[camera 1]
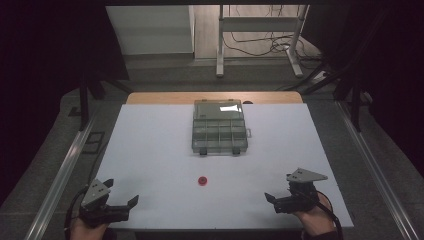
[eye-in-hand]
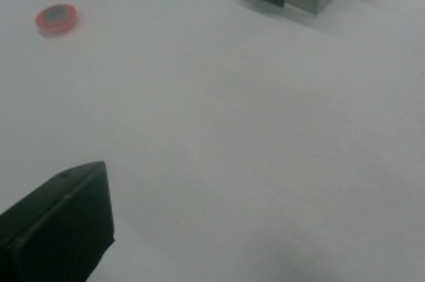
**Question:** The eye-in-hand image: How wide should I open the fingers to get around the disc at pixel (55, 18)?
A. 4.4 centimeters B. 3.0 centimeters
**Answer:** B. 3.0 centimeters

